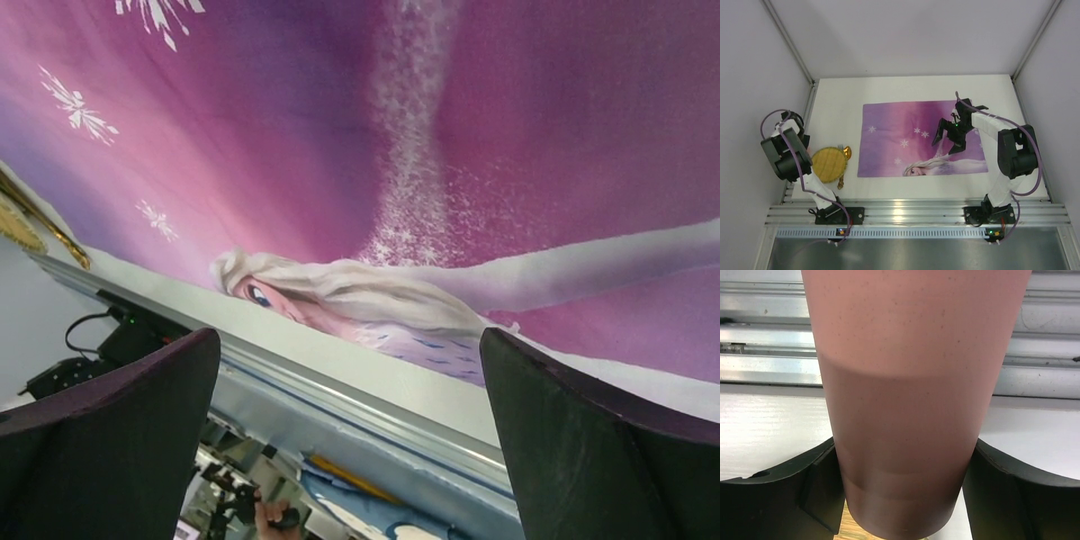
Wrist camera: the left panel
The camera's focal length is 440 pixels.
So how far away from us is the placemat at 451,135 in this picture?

It's roughly 12.3 cm from the lens.

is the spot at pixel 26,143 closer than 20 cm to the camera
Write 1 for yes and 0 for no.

0

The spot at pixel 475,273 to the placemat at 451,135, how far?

Approximately 6.1 cm.

